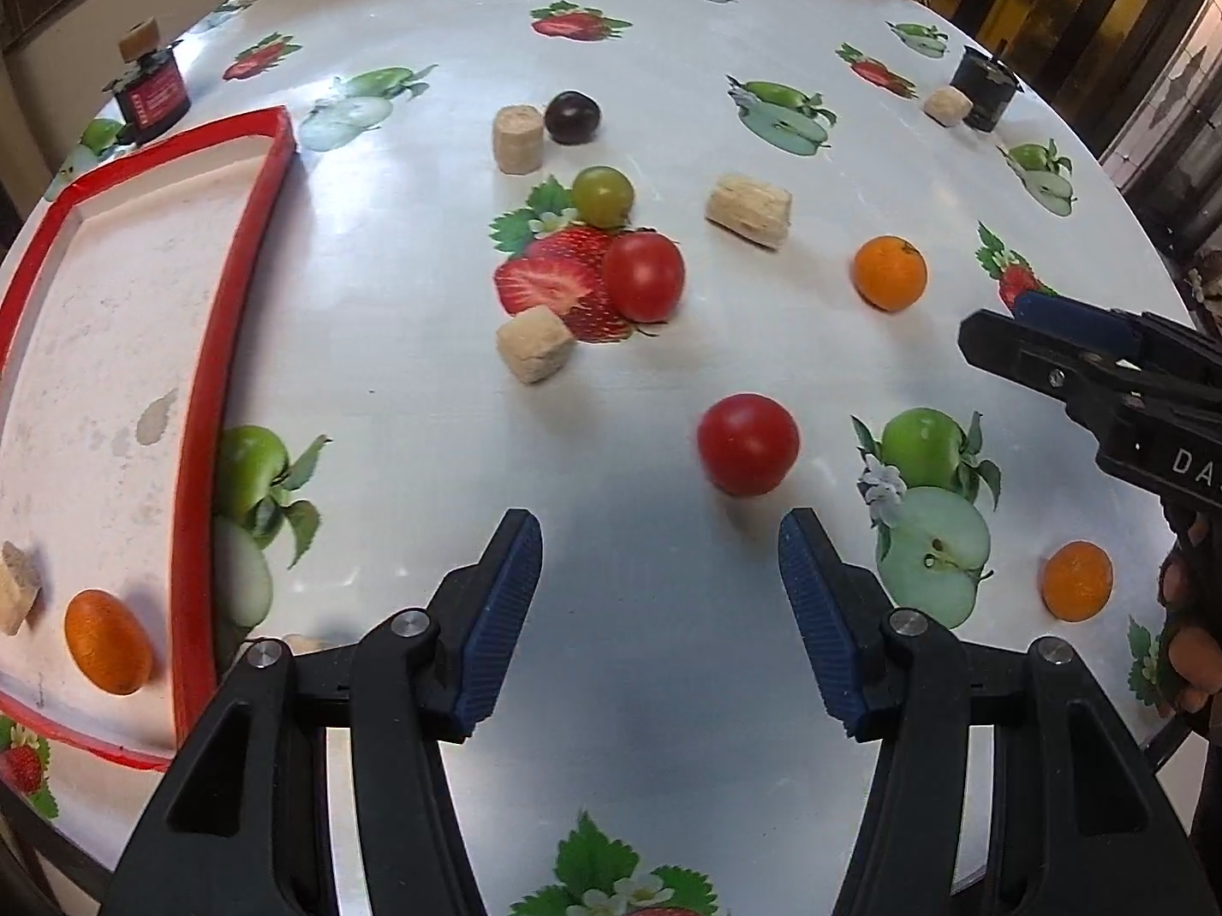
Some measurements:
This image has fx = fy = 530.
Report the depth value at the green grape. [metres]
~0.208 meters.
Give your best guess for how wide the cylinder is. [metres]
~0.037 meters.
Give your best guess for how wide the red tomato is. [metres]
~0.032 meters.
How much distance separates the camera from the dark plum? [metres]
~0.234 meters.
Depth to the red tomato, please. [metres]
~0.155 meters.
